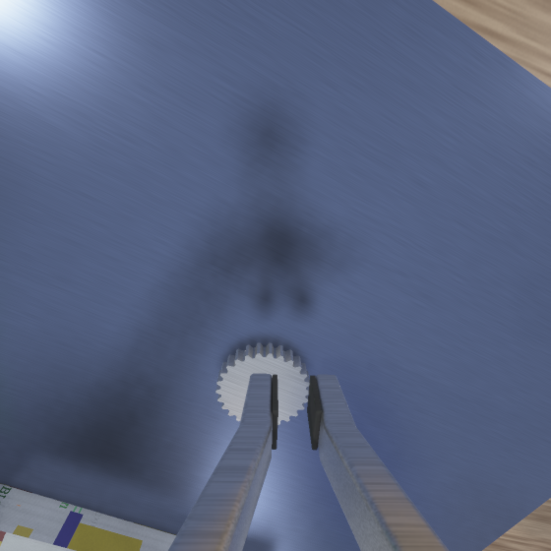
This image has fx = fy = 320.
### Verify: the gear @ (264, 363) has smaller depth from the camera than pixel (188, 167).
No.

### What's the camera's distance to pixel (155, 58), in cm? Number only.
10.9

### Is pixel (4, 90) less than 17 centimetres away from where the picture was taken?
Yes.

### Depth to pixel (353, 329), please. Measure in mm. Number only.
153

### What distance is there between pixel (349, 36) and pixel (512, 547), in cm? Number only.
33.7

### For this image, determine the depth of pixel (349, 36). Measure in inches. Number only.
4.2

